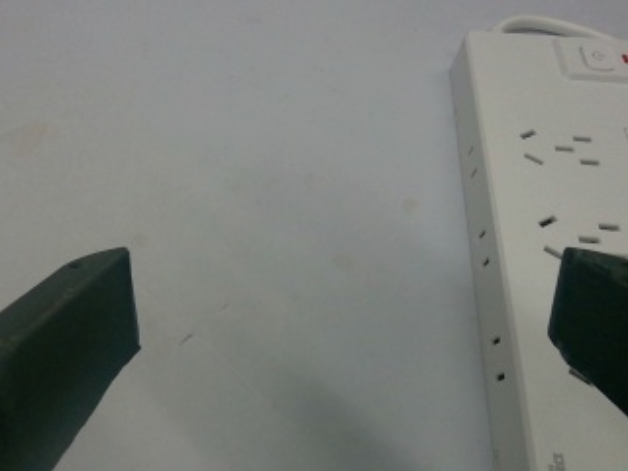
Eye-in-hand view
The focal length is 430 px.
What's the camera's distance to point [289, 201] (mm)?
193

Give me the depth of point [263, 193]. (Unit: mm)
195

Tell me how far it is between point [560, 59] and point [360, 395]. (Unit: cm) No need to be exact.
18

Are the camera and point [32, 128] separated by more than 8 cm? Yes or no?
yes

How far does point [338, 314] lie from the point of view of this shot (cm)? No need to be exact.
17

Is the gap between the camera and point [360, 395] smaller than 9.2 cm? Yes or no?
no

